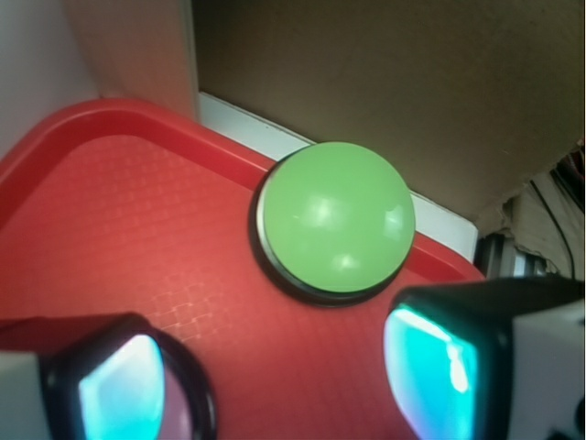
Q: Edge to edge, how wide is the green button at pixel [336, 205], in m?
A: I'd say 0.074 m.
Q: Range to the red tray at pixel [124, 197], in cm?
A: I'd estimate 17.6 cm.
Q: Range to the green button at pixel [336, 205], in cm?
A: It's about 13.8 cm away.
